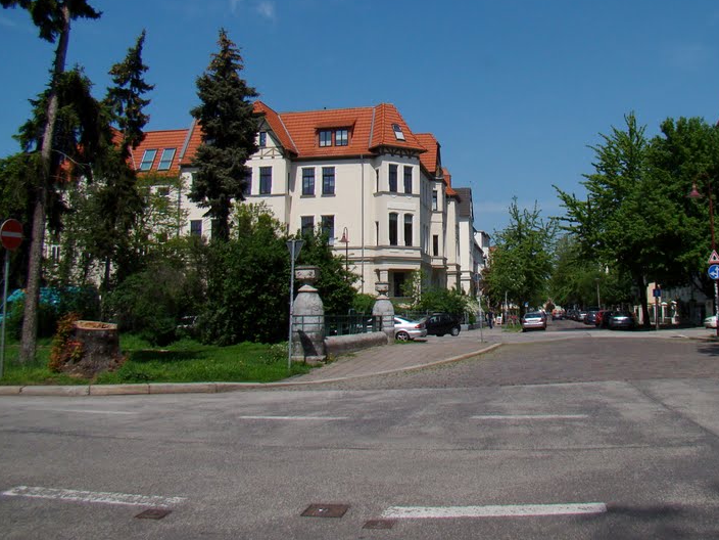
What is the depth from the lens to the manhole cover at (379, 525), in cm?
476.6
